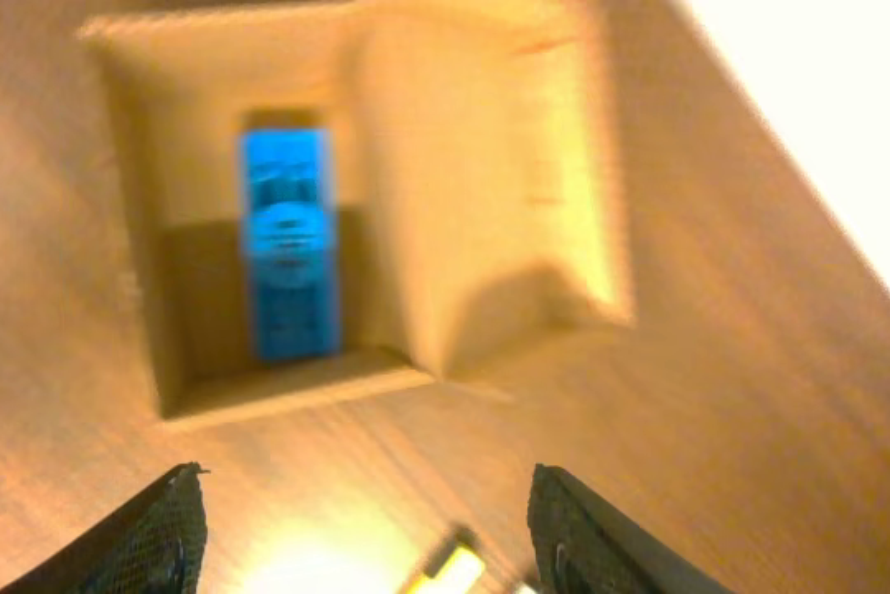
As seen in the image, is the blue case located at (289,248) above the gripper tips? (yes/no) yes
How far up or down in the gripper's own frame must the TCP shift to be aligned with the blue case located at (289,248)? down 5 centimetres
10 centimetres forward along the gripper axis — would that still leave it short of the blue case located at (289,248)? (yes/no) yes
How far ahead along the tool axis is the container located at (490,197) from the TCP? 26 centimetres
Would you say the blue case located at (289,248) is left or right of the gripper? left
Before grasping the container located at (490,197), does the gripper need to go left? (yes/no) no
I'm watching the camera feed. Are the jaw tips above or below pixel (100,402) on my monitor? below
